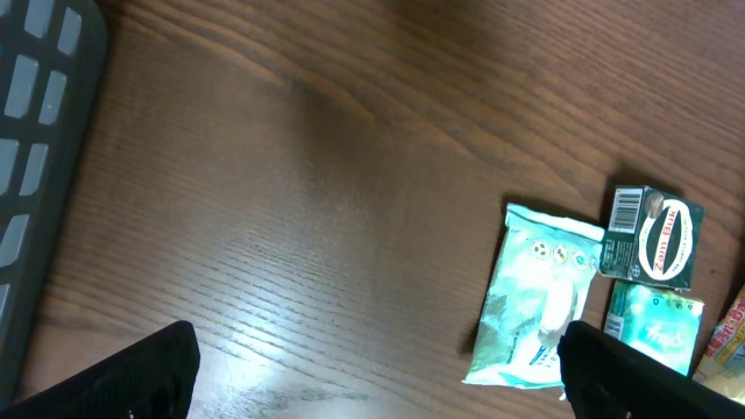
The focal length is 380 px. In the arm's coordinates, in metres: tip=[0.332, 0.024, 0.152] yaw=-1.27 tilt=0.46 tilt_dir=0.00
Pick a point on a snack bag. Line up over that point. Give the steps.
Snack bag: at (719, 371)
Going straight down, the gripper lands at: (338, 256)
Error right in the image ≈ 0.288 m
Error up in the image ≈ -0.089 m
Image right, in the arm's axes = (cos(yaw), sin(yaw)) = (cos(-1.27), sin(-1.27)) = (0.296, -0.955)
Image up, in the arm's axes = (-sin(yaw), cos(yaw)) = (0.955, 0.296)
Move = error right × image right + error up × image up = 0.288 × (0.296, -0.955) + (-0.089) × (0.955, 0.296) = (0.000, -0.301) m
Goal = tip + move = (0.332, 0.024) + (0.000, -0.301) = (0.332, -0.277) m
Distance to move = √(0.000² + (-0.301)²) = 0.301 m
Lined up before the move (within 0.02 m)? 0.301 ≥ 0.02, so no
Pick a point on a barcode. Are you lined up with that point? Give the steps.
Barcode: at (626, 201)
Going straight down, the gripper lands at: (338, 256)
Error right in the image ≈ 0.196 m
Error up in the image ≈ 0.039 m
Image right, in the arm's axes = (cos(yaw), sin(yaw)) = (cos(-1.27), sin(-1.27)) = (0.296, -0.955)
Image up, in the arm's axes = (-sin(yaw), cos(yaw)) = (0.955, 0.296)
Move = error right × image right + error up × image up = 0.196 × (0.296, -0.955) + 0.039 × (0.955, 0.296) = (0.095, -0.176) m
Goal = tip + move = (0.332, 0.024) + (0.095, -0.176) = (0.427, -0.152) m
Distance to move = √(0.095² + (-0.176)²) = 0.200 m
Lined up (within 0.02 m)? 0.200 ≥ 0.02, so no
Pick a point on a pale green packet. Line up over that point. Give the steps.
Pale green packet: at (552, 246)
Going straight down, the gripper lands at: (338, 256)
Error right in the image ≈ 0.137 m
Error up in the image ≈ 0.009 m
Image right, in the arm's axes = (cos(yaw), sin(yaw)) = (cos(-1.27), sin(-1.27)) = (0.296, -0.955)
Image up, in the arm's axes = (-sin(yaw), cos(yaw)) = (0.955, 0.296)
Move = error right × image right + error up × image up = 0.137 × (0.296, -0.955) + 0.009 × (0.955, 0.296) = (0.049, -0.128) m
Goal = tip + move = (0.332, 0.024) + (0.049, -0.128) = (0.381, -0.104) m
Distance to move = √(0.049² + (-0.128)²) = 0.137 m
Lined up before the move (within 0.02 m)? 0.137 ≥ 0.02, so no
